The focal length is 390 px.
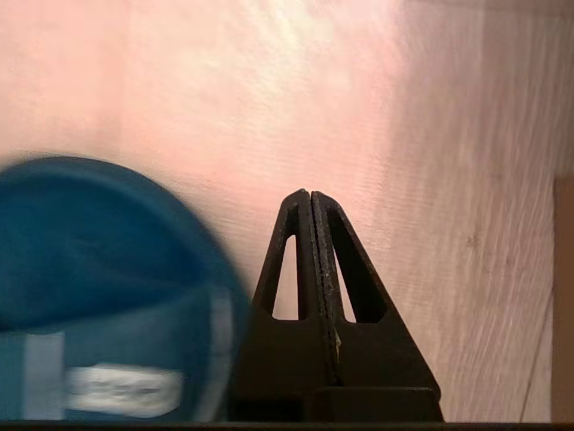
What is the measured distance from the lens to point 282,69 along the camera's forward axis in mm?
166

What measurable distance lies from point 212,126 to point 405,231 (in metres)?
0.097

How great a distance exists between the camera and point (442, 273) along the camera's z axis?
0.581 ft

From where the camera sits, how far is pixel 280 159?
16.9 centimetres

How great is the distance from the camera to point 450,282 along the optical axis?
178 millimetres

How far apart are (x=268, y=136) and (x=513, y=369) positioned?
0.522 ft

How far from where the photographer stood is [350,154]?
0.170 metres

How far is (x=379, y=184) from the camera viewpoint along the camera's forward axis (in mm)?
173

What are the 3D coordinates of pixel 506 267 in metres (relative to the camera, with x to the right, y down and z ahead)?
(0.099, 0.023, 0.177)

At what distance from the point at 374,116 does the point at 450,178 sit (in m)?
0.043

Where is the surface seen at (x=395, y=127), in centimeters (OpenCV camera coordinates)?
(4.7, -3.8, 16.9)

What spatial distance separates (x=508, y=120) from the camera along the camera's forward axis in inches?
6.57

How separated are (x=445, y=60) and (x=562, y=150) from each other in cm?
6.4

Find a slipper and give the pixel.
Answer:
[73,251]

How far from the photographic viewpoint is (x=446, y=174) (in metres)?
0.171
